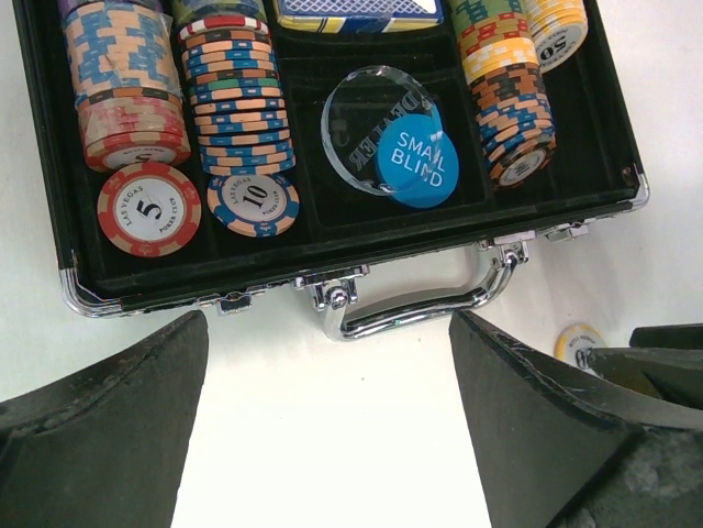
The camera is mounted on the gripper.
Looking at this photo, is the spot at pixel (x=613, y=122) or the spot at pixel (x=461, y=241) farther from where the picture was taken?
[A] the spot at pixel (x=613, y=122)
[B] the spot at pixel (x=461, y=241)
Answer: [A] the spot at pixel (x=613, y=122)
Check: the spot at pixel (x=274, y=432) nearer than 400 mm to camera?
[A] Yes
[B] No
Answer: [A] Yes
how far away is the spot at pixel (x=613, y=122) from the spot at pixel (x=274, y=432)
[A] 891 mm
[B] 137 mm
[C] 477 mm
[D] 255 mm
Answer: [D] 255 mm
depth of the spot at pixel (x=542, y=207)
[A] 153 mm
[B] 245 mm
Answer: [B] 245 mm
Could you tell me how far apart the spot at pixel (x=428, y=147) and the spot at pixel (x=461, y=241) really are?
[A] 57 mm
[B] 182 mm
[C] 102 mm
Answer: [A] 57 mm
From where this photo was taken, how far away is the spot at pixel (x=600, y=342)?
[A] 296 mm
[B] 144 mm
Answer: [A] 296 mm
